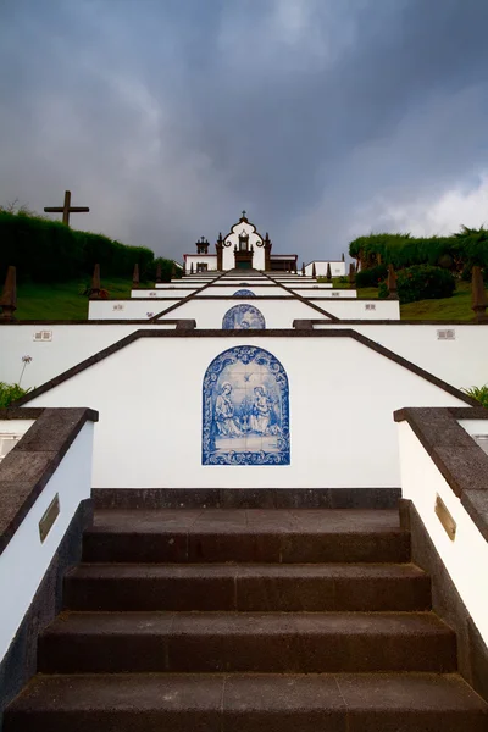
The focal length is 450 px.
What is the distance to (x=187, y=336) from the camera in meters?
6.49

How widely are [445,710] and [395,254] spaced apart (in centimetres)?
3214

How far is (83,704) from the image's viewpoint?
2.52 m

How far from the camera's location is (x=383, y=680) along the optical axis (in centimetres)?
278

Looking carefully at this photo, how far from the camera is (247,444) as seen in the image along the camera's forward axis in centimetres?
602

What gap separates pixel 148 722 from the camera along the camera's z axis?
244 cm

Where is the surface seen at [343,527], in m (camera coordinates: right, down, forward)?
(0.90, 1.47, 4.10)

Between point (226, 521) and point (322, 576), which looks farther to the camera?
point (226, 521)

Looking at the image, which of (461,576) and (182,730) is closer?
(182,730)

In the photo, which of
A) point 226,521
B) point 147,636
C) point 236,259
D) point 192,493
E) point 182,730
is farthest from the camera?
point 236,259

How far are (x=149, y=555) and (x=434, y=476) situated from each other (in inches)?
93.0

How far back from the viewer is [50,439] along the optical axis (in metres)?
3.54

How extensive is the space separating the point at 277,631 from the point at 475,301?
10937 mm

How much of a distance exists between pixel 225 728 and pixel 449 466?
211cm

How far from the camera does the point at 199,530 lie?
3.96 m

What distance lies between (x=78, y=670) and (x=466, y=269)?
88.6 ft

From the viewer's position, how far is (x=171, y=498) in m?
5.90

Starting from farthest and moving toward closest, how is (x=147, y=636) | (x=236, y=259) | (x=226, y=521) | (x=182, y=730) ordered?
1. (x=236, y=259)
2. (x=226, y=521)
3. (x=147, y=636)
4. (x=182, y=730)

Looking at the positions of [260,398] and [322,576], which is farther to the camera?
[260,398]

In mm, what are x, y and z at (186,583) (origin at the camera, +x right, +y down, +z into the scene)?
(-428, 1608, 3332)

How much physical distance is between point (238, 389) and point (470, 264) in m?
24.0

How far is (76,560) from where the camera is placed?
360 cm

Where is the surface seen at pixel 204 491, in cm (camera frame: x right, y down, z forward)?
(-52, 164, 592)
